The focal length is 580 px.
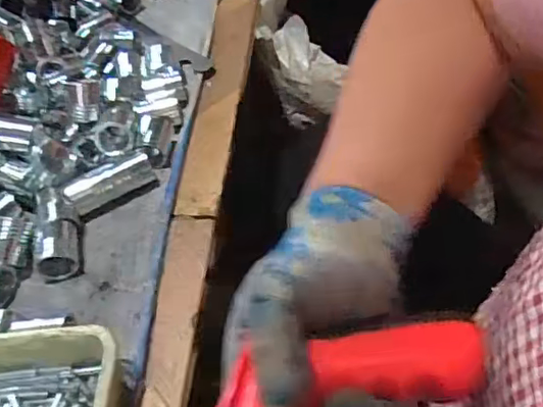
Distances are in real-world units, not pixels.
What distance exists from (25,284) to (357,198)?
258 millimetres

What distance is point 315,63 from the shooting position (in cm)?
67.4

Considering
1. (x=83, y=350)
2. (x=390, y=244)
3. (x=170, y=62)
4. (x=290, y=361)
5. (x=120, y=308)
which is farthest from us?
(x=170, y=62)

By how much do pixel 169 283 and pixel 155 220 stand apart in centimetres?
5.2

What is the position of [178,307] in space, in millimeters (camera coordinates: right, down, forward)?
(-63, 70, 406)

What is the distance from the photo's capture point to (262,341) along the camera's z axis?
0.257 meters

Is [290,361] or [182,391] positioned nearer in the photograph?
[290,361]

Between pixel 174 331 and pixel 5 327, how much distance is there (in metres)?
0.105

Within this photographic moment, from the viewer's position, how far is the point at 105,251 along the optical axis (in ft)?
1.436

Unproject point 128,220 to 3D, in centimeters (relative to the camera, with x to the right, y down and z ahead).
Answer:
(-11.0, 1.3, 45.1)

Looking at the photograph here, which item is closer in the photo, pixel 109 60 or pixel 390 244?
pixel 390 244

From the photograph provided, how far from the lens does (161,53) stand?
536mm

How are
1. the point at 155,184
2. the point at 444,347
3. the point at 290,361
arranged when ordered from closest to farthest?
the point at 290,361 → the point at 444,347 → the point at 155,184

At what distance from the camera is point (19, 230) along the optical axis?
0.423 m

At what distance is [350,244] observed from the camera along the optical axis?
11.85 inches

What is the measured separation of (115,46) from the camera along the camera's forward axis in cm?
55.3

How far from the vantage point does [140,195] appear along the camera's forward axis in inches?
18.22

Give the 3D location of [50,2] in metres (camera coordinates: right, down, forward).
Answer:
(-0.234, -0.213, 0.606)

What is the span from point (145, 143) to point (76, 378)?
183 mm

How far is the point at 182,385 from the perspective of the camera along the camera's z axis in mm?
374

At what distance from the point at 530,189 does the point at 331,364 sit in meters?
0.769

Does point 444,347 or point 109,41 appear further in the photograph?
point 109,41
